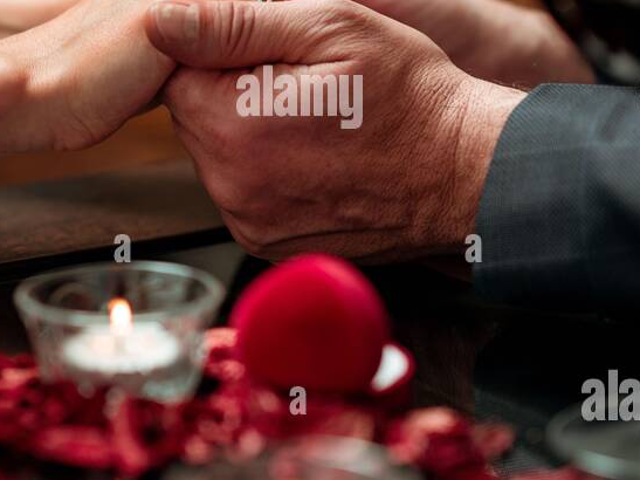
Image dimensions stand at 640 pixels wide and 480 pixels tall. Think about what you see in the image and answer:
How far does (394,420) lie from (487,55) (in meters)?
0.88

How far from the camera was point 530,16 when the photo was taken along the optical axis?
5.33 feet

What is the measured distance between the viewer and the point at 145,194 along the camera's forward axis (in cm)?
127

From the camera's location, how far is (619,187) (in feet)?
3.11

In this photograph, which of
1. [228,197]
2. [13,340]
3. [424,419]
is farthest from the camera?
[228,197]

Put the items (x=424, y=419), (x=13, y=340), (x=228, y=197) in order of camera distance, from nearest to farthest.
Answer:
(x=424, y=419) → (x=13, y=340) → (x=228, y=197)

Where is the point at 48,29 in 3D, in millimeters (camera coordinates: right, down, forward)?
(-204, -158, 1245)

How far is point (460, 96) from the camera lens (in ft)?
3.69

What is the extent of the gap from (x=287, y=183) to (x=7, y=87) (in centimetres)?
22

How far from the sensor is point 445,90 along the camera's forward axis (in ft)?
3.70

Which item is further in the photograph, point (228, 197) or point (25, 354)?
point (228, 197)

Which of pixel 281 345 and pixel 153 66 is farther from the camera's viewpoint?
pixel 153 66

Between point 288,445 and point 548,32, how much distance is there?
3.18ft

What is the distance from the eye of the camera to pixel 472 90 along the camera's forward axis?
1127 millimetres

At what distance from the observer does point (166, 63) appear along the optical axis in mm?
1177

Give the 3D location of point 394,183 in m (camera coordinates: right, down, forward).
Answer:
(0.05, -0.04, 1.09)

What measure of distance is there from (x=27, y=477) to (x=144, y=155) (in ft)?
7.57

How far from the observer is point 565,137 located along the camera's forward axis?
0.98 metres

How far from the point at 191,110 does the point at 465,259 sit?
0.23 meters

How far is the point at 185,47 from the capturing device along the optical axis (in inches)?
45.1

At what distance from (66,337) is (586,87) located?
419 millimetres

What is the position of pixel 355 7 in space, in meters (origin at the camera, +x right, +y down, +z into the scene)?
(0.02, -0.16, 1.15)

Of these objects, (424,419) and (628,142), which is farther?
(628,142)
